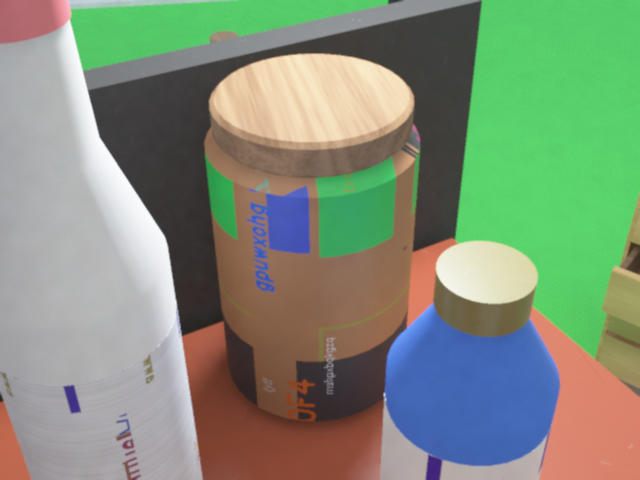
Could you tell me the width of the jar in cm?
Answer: 8.2 cm
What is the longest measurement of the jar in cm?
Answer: 16.1 cm
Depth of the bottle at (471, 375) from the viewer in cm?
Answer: 24.3 cm
